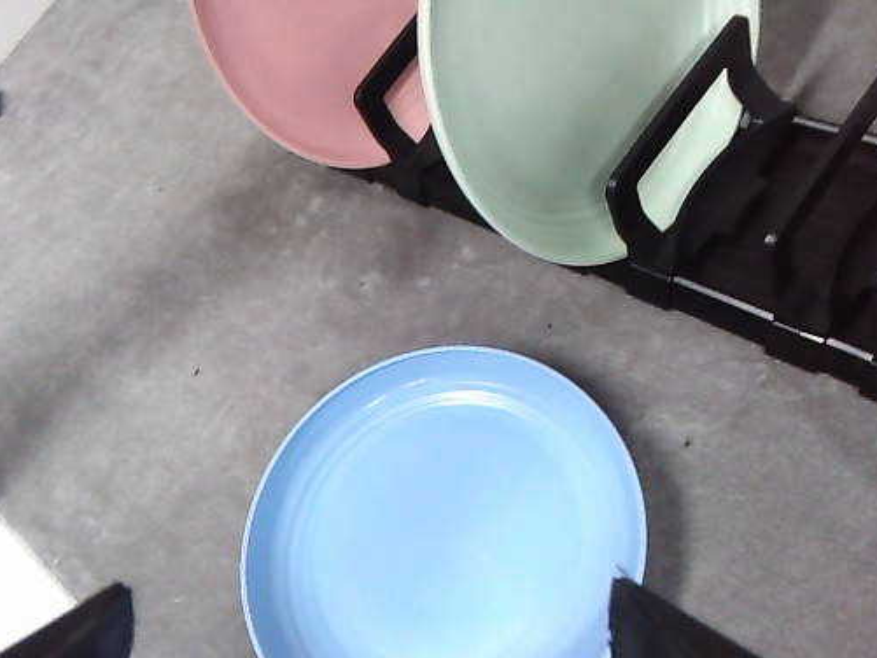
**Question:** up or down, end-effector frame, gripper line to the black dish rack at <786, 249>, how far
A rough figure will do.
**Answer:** Up 20 millimeters.

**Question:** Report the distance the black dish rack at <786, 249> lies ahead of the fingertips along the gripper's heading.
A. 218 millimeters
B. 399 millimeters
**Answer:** A

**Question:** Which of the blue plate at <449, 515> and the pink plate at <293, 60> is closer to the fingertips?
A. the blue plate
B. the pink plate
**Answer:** A

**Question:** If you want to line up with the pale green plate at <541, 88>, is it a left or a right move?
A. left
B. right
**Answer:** B

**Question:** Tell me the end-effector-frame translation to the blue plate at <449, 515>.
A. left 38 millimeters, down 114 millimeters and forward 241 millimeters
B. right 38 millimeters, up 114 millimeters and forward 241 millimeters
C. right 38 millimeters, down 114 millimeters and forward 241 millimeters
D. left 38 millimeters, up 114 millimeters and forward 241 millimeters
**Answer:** C

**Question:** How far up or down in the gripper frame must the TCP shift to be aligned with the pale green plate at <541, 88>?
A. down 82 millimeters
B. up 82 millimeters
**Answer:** B

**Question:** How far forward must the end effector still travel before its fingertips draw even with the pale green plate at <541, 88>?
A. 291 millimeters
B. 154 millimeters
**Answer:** A

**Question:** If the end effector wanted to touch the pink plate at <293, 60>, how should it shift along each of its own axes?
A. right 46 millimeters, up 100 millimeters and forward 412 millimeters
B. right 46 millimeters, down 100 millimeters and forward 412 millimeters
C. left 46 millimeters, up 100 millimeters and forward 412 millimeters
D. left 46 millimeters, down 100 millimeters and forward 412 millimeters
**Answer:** C

